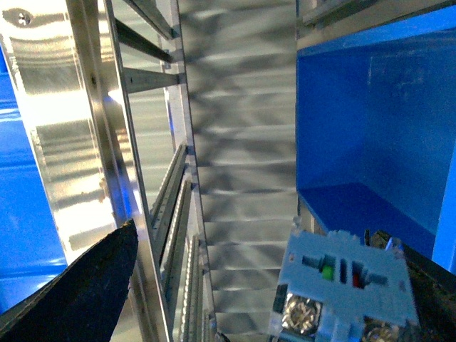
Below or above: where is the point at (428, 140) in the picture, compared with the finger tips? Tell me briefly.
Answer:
The point at (428, 140) appears above the finger tips in the picture.
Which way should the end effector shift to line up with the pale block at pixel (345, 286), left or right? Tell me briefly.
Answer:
From what I can see, right.
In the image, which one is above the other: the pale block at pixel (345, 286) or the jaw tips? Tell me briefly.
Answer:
In the image, the jaw tips are above the pale block at pixel (345, 286).
